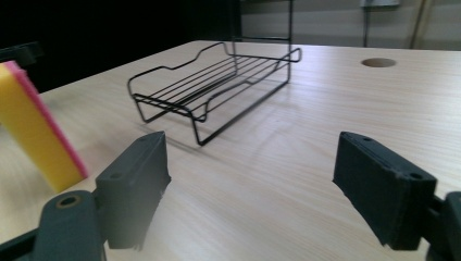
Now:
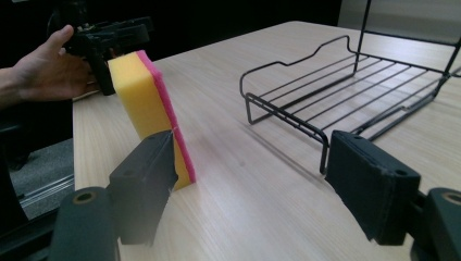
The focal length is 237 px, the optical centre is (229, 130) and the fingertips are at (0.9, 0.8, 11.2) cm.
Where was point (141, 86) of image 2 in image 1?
[1, 85]
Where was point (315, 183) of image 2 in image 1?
[195, 153]
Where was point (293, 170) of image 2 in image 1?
[178, 148]
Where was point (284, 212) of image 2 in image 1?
[166, 179]
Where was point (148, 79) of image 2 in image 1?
[8, 78]
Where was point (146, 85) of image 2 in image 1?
[7, 83]
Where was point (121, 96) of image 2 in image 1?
out of view
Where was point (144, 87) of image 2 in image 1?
[5, 86]
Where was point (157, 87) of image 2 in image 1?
[21, 85]
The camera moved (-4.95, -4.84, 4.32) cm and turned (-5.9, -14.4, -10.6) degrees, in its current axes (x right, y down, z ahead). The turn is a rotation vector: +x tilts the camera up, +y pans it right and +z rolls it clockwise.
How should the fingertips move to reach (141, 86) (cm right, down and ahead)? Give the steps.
Same point in image 1: (1, 85)
Lens distortion: small
Corrected for the turn = (1, 85) rotated by (5.9, 14.4, 10.6) degrees = (102, 39)
Disparity in y = 39 - 86 = -47 px
Pixels from centre = 39 - 130 = -91 px
Depth = (focal length × move down - pixels from centre × move ahead) / disparity = (237 × (-4.84) - (-91) × 4.32) / (-47) = (-1147.08 - (-393.12)) / (-47) = -753.96 / (-47) = 16.0 cm
Right of the camera = (x - centre x) × depth / focal length = (141 - 229) × 16.0 / 237 = -5.9 cm
Down from the camera = (y - centre y) × depth / focal length = (86 - 130) × 16.0 / 237 = -3.0 cm
From the fingertips = (right, down, depth) - fingertips = (-5.9, -3.0, 16.0) - (0.9, 0.8, 11.2) = (-6.8, -3.8, 4.8) cm
Would closing now pinch that exact spot? no
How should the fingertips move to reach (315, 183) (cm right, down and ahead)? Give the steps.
Same point in image 1: (195, 153)
Lens distortion: small
Corrected for the turn = (195, 153) rotated by (5.9, 14.4, 10.6) degrees = (253, 127)
Disparity in x = 253 - 315 = -62 px
Pixels from centre = 253 - 229 = 24 px
Depth = (focal length × move right - pixels from centre × move ahead) / disparity = (237 × (-4.95) - 24 × 4.32) / (-62) = (-1173.15 - 103.68) / (-62) = -1276.83 / (-62) = 20.6 cm
Right of the camera = (x - centre x) × depth / focal length = (315 - 229) × 20.6 / 237 = 7.5 cm
Down from the camera = (y - centre y) × depth / focal length = (183 - 130) × 20.6 / 237 = 4.6 cm
From the fingertips = (right, down, depth) - fingertips = (7.5, 4.6, 20.6) - (0.9, 0.8, 11.2) = (6.6, 3.8, 9.4) cm
Would closing now pinch that exact spot? no
